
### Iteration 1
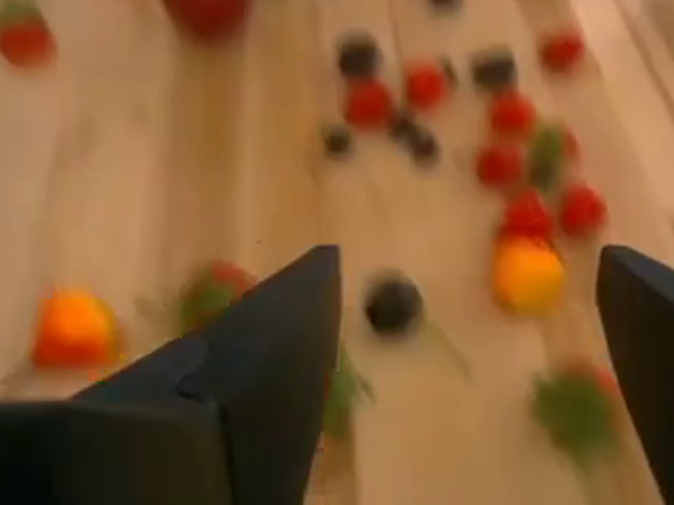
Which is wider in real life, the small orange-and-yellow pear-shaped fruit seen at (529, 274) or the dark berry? the small orange-and-yellow pear-shaped fruit
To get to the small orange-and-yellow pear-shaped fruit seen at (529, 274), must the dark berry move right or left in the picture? right

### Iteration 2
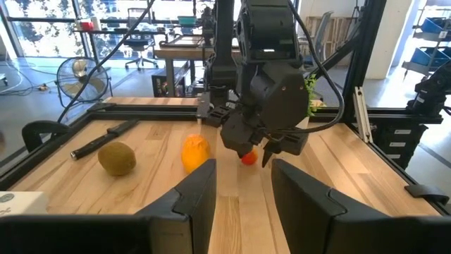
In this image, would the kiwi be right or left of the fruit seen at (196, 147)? left
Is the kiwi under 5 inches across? yes
